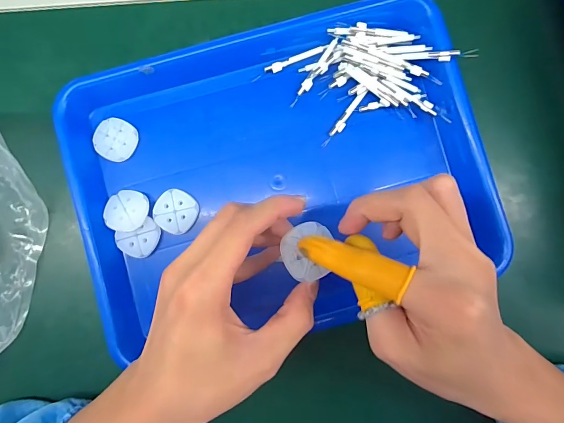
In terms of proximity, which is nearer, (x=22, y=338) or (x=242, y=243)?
(x=242, y=243)

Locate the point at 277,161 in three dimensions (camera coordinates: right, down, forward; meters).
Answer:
(-0.005, -0.044, 0.309)

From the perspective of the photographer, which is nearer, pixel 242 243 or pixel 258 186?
pixel 242 243

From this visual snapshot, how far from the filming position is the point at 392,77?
12.20 inches

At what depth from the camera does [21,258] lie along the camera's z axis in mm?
294

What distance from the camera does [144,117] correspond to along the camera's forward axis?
0.990 ft

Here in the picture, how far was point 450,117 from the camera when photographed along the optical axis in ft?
1.007

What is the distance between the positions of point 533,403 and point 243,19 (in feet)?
1.168

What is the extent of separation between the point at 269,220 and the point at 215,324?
63mm

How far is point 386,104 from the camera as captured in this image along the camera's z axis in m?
0.311

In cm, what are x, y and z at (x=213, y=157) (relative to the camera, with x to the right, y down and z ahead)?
(-6.1, -4.8, 31.0)

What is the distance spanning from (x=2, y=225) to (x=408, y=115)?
36.7cm

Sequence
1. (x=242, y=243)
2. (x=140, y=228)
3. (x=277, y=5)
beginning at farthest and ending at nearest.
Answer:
1. (x=277, y=5)
2. (x=140, y=228)
3. (x=242, y=243)

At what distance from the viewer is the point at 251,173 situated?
30.9 cm

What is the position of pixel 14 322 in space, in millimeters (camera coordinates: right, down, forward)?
(-229, 95, 293)

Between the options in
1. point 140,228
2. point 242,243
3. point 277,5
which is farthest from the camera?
point 277,5

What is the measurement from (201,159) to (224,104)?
52 millimetres

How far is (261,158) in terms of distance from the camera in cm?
31.0

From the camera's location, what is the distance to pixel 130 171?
0.301 m

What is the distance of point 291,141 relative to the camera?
309 mm

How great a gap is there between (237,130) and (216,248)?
0.494 ft

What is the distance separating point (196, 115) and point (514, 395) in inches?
11.70

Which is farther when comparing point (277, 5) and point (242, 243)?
point (277, 5)
